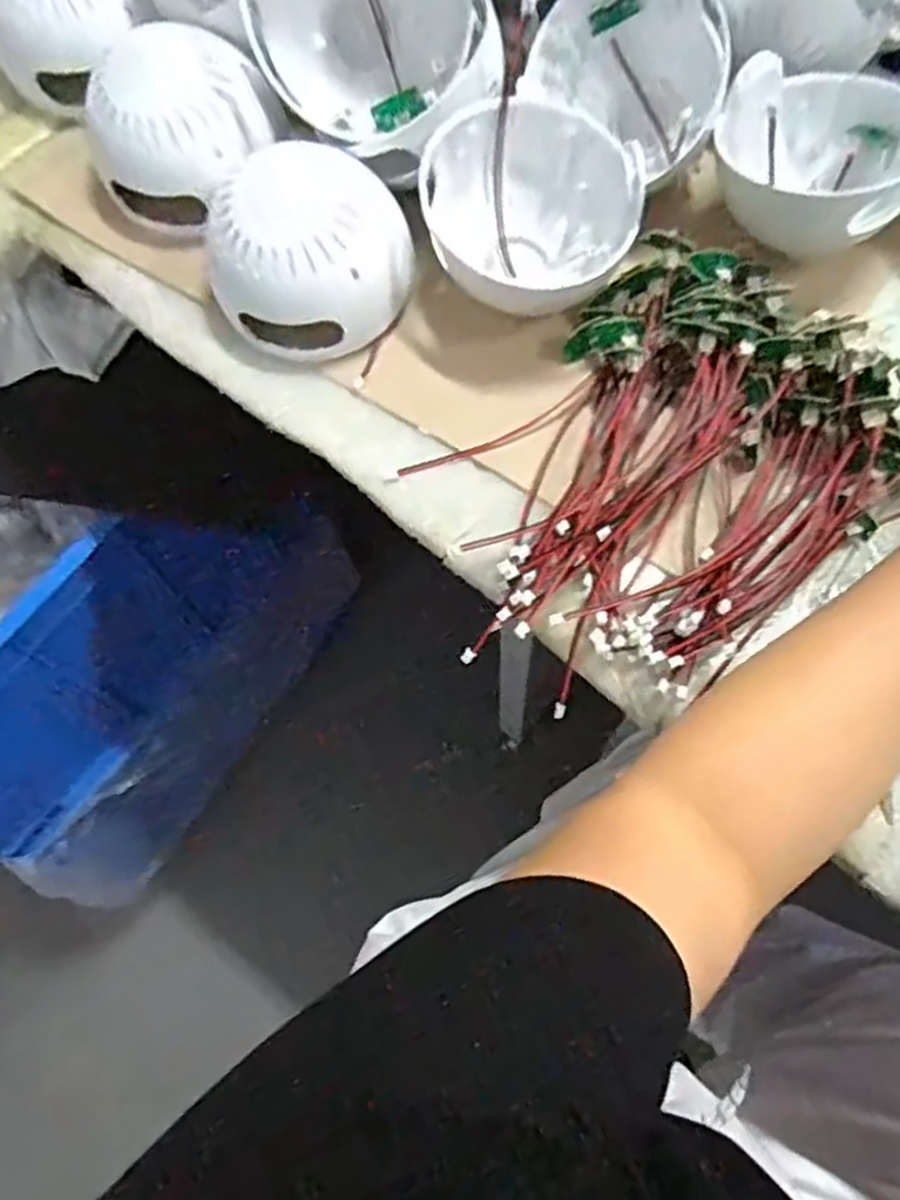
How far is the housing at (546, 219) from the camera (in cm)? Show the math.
Opposite edges: (419, 202), (645, 202)
True size ~ 12.8 cm
Size in the image = 645 - 419 = 226 px
Focal length ~ 790 px
Depth = focal length * true size / size in the image = 790 * 12.8 / 226 = 44.7 cm
